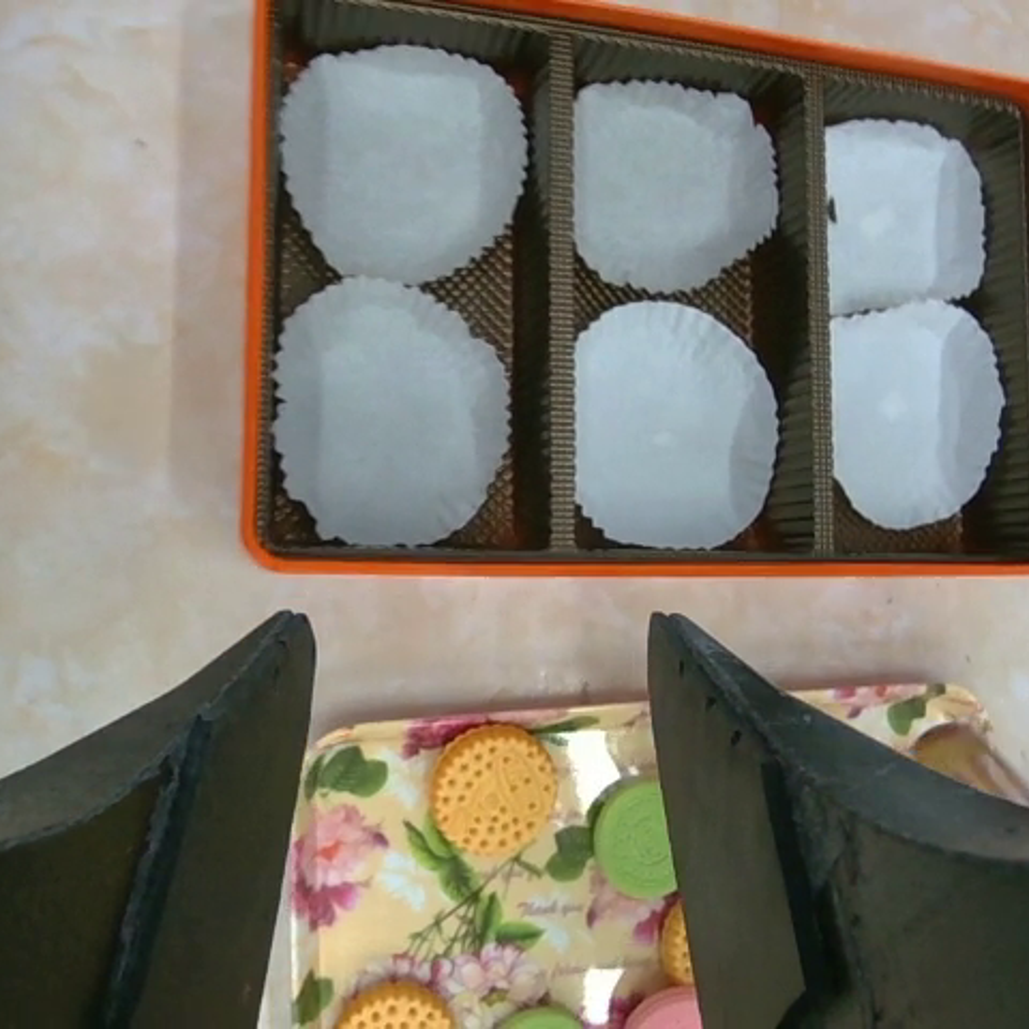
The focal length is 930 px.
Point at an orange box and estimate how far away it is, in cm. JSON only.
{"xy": [560, 43], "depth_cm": 33.1}
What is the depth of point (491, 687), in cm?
35.8
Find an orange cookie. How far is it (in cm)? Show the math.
Pixel: (491, 772)
Edges: (494, 725), (494, 856)
Size in pixels = 856 - 725 = 131 px
True size ≈ 4.9 cm
Distance from the camera = focal length * true size / size in pixels = 930 * 4.9 / 131 = 34.8 cm
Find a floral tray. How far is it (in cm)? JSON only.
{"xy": [517, 933], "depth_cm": 34.8}
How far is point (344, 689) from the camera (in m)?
0.34
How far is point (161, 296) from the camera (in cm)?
33.6
